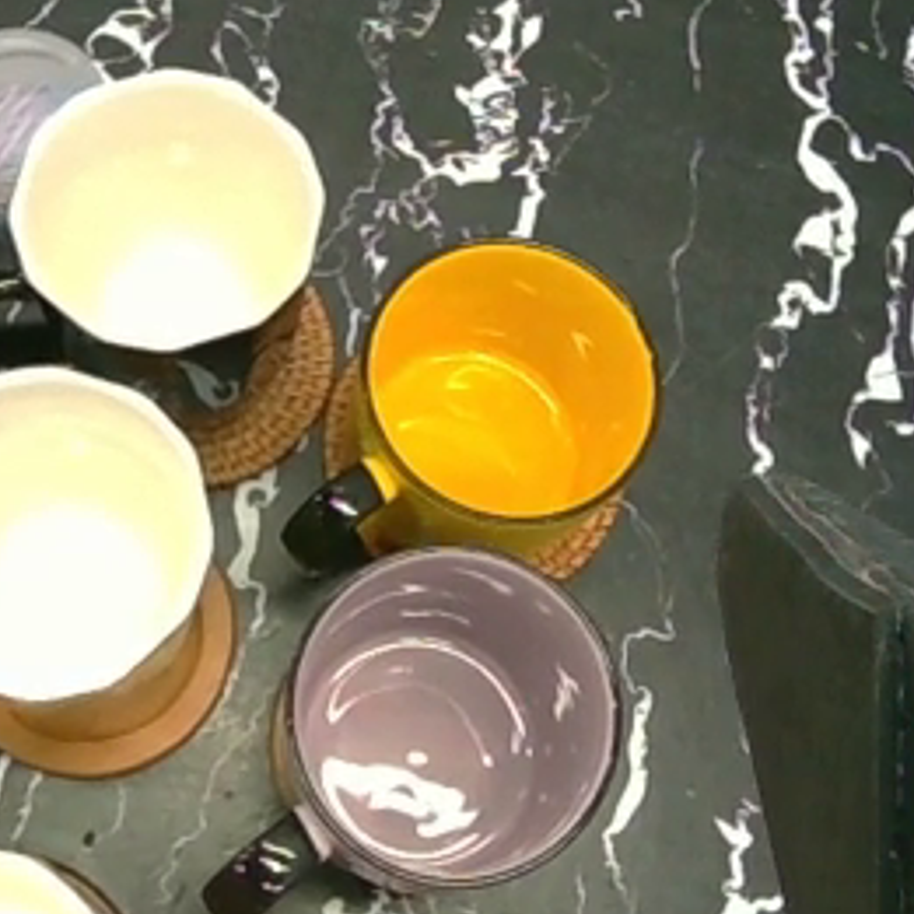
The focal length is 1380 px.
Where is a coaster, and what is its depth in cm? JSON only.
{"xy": [78, 758], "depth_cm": 42.7}
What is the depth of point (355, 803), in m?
0.426
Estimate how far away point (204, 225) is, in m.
0.381
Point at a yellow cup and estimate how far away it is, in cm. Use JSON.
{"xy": [506, 379], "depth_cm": 47.8}
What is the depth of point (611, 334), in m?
0.420
